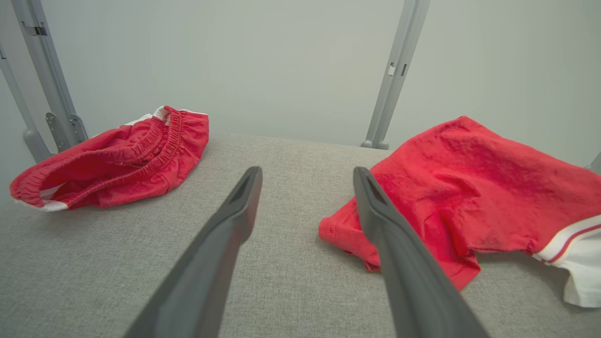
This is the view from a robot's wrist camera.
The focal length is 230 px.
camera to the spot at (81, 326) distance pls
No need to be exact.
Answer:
151mm
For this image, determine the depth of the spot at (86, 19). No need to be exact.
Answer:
532mm
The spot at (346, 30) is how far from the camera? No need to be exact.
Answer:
608mm
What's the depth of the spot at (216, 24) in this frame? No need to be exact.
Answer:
575mm
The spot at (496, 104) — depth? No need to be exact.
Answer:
708mm
